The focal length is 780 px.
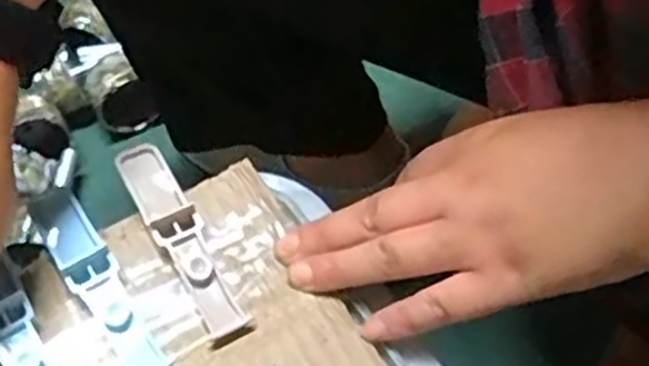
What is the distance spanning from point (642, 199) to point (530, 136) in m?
0.049

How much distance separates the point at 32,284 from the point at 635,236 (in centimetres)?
24.2

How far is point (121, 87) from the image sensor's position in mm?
682

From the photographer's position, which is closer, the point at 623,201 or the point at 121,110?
the point at 623,201

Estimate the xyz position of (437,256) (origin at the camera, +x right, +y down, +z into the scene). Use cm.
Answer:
(4.4, 2.9, 30.3)

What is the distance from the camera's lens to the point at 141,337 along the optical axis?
317mm

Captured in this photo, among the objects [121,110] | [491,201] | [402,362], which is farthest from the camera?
[121,110]

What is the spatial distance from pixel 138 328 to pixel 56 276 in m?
0.048

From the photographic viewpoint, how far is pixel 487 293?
0.295 meters

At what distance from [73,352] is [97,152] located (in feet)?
1.417

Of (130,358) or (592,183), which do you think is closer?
(592,183)

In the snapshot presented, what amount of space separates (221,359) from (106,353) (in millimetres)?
46

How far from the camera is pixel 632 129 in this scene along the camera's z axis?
0.884ft

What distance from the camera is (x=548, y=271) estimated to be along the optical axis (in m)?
0.283

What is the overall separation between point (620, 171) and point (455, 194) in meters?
0.062

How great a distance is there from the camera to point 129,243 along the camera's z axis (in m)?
0.343

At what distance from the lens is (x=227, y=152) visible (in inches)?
23.98

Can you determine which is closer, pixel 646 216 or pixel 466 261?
pixel 646 216

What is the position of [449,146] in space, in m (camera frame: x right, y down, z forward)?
(0.051, -0.015, 0.322)

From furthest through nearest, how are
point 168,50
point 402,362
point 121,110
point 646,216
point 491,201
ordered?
point 121,110
point 168,50
point 402,362
point 491,201
point 646,216

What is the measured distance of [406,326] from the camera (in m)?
0.312

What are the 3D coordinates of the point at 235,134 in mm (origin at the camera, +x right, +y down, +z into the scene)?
(-71, -39, 613)

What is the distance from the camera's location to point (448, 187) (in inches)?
12.06
